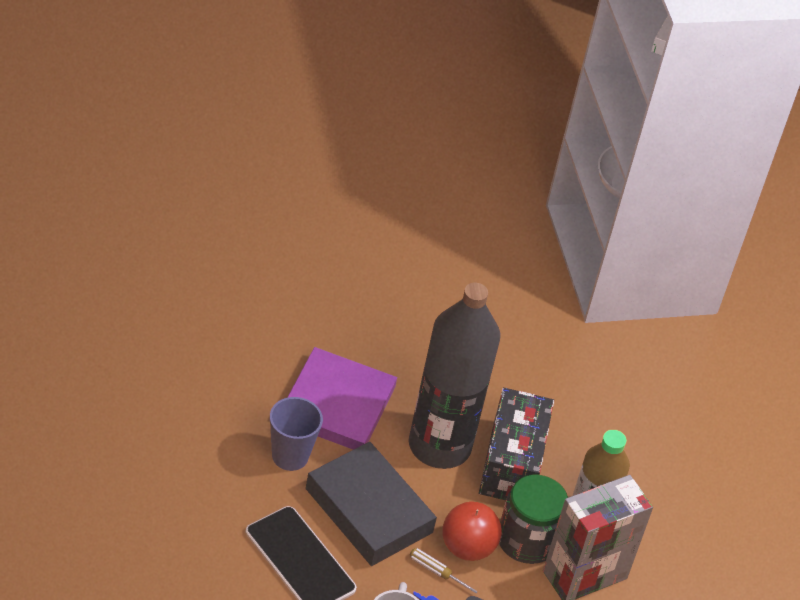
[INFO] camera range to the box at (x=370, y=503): 2.94 m
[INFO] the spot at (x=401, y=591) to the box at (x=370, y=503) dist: 0.20 m
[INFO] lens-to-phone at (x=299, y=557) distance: 2.90 m
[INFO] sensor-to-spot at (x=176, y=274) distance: 3.21 m
